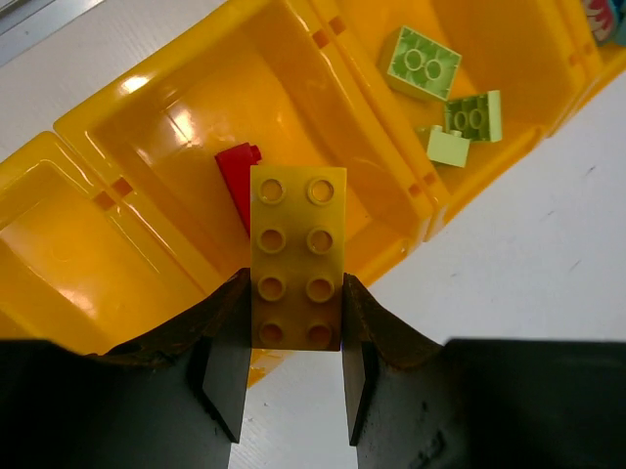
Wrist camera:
Input: Wider than 6 cm? I mean the yellow brick. Write 1 for yes and 0 for no.
Output: 0
Input: What's the span of the yellow brick along its longest direction?
Output: 6.1 cm.
